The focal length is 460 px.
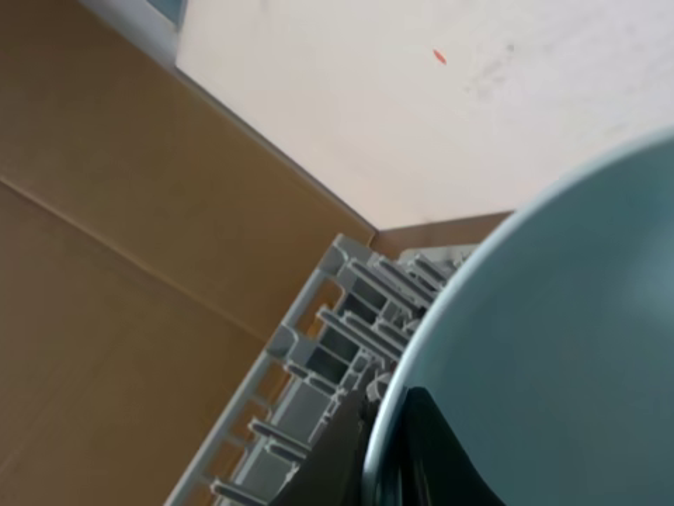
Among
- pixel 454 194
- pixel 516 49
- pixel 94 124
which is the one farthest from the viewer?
pixel 94 124

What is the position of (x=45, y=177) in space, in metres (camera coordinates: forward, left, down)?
(0.514, 0.307, -0.080)

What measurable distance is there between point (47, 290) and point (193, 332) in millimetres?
157

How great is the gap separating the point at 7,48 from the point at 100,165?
0.14 meters

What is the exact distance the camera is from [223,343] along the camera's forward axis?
591mm

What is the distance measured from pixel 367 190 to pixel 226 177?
17.9 centimetres

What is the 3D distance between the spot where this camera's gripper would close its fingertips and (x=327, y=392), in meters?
0.39

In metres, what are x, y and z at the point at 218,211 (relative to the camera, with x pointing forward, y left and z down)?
(0.591, 0.147, -0.052)

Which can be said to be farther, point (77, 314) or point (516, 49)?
point (77, 314)

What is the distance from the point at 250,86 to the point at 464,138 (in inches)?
10.30

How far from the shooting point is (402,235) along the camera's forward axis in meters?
0.61

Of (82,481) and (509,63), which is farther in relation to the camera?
(82,481)

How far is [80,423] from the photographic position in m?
0.53

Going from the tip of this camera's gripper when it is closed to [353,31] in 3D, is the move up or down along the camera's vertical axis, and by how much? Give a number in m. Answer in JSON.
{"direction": "up", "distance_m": 0.208}

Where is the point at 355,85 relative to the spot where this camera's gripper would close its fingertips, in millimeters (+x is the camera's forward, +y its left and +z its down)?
(321, -10, -187)

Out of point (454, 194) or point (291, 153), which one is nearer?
point (454, 194)

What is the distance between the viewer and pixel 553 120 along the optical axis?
31.4 cm

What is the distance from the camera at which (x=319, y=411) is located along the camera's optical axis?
0.46 m

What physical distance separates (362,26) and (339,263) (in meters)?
0.23

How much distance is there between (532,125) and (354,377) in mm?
295

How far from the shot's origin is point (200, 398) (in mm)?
578

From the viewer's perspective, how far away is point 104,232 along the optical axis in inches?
21.14

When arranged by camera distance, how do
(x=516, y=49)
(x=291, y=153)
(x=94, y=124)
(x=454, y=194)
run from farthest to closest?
(x=291, y=153) → (x=94, y=124) → (x=454, y=194) → (x=516, y=49)

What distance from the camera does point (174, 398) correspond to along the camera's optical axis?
565 mm

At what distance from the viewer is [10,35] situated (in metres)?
0.50

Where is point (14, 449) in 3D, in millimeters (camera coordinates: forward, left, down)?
(503, 331, 203)

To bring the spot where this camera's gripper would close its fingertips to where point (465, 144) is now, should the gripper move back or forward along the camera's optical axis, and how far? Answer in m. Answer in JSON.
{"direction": "forward", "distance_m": 0.301}
